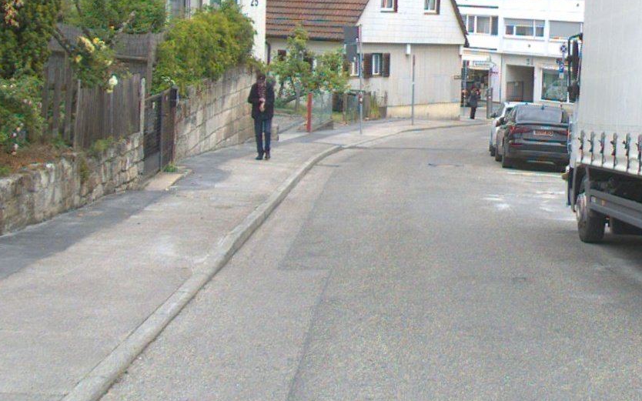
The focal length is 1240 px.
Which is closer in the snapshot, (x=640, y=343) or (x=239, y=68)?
(x=640, y=343)

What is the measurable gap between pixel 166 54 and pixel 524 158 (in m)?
9.27

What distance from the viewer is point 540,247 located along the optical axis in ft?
42.8

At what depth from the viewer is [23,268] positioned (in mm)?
10419

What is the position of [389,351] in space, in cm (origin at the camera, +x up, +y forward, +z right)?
(-89, 783, 43)

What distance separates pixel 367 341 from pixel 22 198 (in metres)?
5.64

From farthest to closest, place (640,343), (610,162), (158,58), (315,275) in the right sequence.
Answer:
1. (158,58)
2. (610,162)
3. (315,275)
4. (640,343)

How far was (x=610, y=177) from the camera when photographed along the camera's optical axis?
13.4 meters

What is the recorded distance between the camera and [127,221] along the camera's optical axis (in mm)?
14134

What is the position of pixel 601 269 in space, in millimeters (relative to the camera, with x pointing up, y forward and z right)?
(-629, 11497, 2617)

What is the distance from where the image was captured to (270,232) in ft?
47.9

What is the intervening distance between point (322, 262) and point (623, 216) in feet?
9.57

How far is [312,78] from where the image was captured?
173ft

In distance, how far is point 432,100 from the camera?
61230 millimetres

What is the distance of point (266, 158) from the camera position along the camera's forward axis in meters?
26.2

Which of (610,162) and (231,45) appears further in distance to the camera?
(231,45)

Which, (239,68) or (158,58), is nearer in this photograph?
(158,58)

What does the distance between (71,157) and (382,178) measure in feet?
31.4

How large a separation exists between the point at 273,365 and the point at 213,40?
19.2 metres

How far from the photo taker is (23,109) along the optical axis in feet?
43.3

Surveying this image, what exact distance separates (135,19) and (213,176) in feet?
10.4

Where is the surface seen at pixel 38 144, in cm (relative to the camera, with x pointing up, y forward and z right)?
(64, 1518, -327)

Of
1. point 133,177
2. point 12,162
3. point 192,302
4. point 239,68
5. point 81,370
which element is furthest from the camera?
point 239,68
